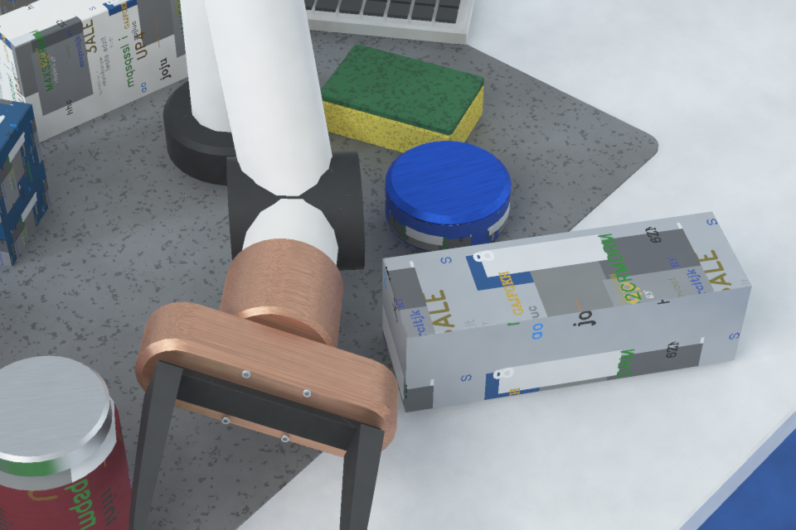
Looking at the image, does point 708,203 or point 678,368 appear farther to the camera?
point 708,203

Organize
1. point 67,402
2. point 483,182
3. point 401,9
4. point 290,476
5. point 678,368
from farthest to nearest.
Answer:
point 401,9
point 483,182
point 678,368
point 290,476
point 67,402

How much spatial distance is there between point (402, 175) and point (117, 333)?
0.22 metres

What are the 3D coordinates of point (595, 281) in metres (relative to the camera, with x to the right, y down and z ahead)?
(0.118, 0.010, 0.938)

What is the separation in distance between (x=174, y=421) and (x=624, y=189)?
0.37 meters

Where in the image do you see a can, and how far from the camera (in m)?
[447, 195], 1.041 m

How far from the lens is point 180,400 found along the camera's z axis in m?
0.84

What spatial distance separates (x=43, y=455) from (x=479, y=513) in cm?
26.6

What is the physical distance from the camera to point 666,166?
3.680 ft

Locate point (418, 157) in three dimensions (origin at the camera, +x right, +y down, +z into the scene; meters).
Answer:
(0.014, -0.073, 1.069)

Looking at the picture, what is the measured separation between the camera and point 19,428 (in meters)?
0.77

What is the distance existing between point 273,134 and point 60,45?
0.794ft

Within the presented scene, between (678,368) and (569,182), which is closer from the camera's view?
(678,368)

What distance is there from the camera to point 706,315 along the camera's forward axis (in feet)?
3.11

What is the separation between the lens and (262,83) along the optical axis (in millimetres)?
915

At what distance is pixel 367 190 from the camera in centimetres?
109.8

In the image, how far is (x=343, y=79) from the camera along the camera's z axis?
1.13 meters

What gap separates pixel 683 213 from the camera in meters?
1.09
